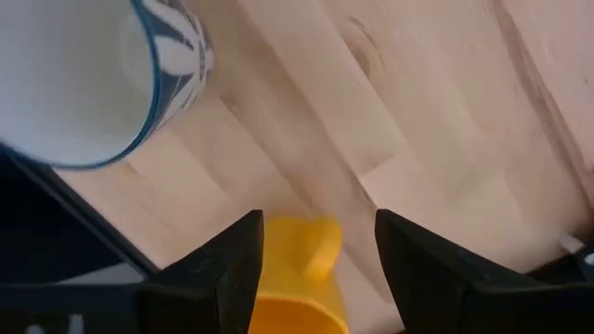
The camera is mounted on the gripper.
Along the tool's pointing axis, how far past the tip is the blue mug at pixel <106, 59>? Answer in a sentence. The approach-axis offset between the TCP and the blue mug at pixel <106, 59> is 14 mm.
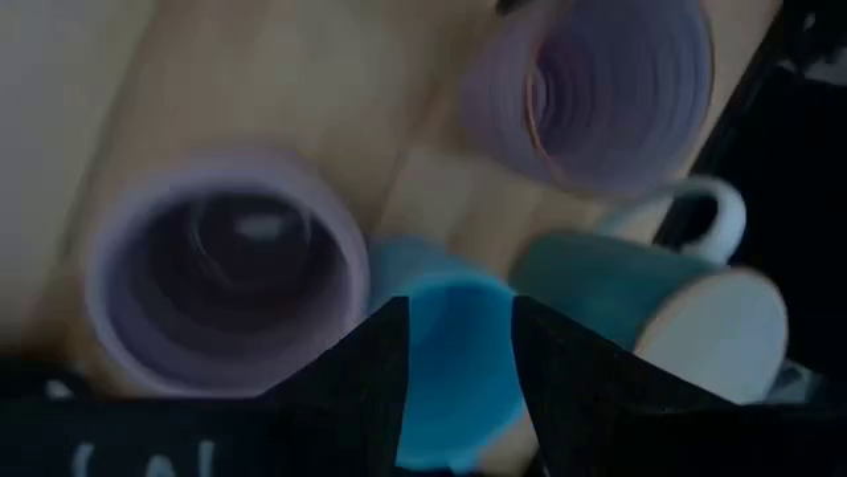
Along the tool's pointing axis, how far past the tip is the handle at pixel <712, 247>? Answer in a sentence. The approach-axis offset between the TCP and the handle at pixel <712, 247> is 93 mm.
